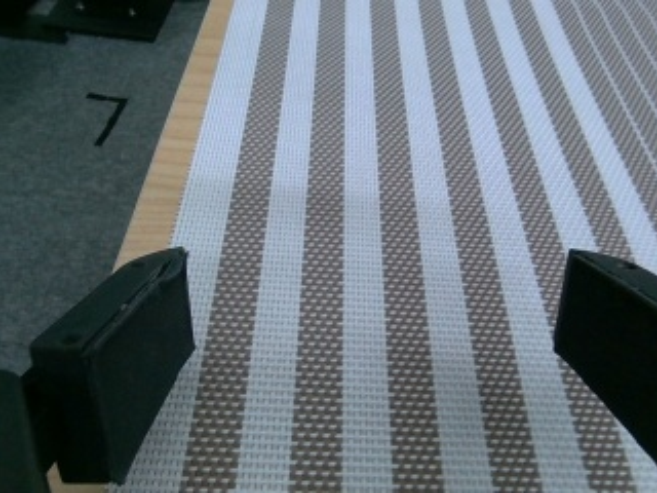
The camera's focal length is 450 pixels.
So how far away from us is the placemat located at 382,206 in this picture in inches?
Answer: 5 inches
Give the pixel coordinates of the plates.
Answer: Not in frame
